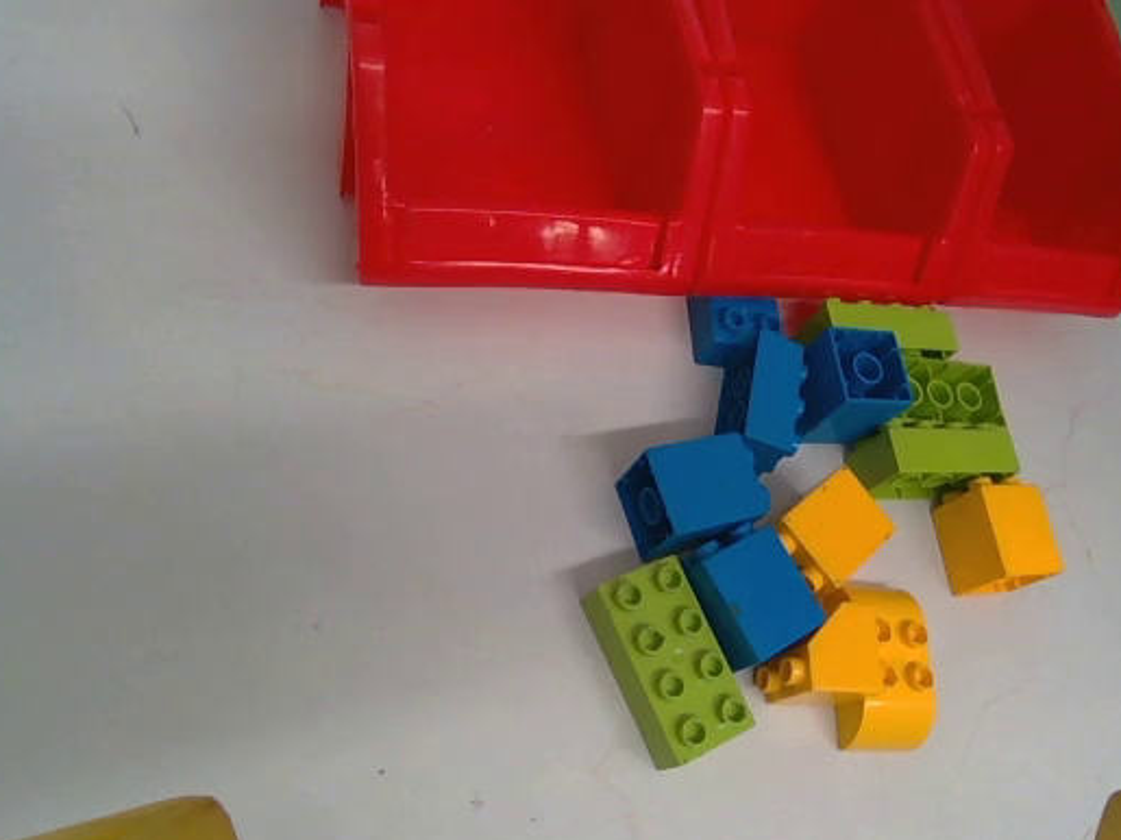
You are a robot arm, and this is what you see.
[request] What sign is the red tray seen at <889, 151>'s horizontal offset from centre if leftward counts as positive, positive or negative?
[reply] negative
[request] Would a line sliding down from the top of the photo reach the blue brick seen at <688, 490> before the green brick seen at <688, 708>?
[reply] yes
[request] If a cloth is pulled across the picture starting from the right edge, which gets covered first: the green brick seen at <688, 708> or the green lego seen at <921, 327>?
[reply] the green lego
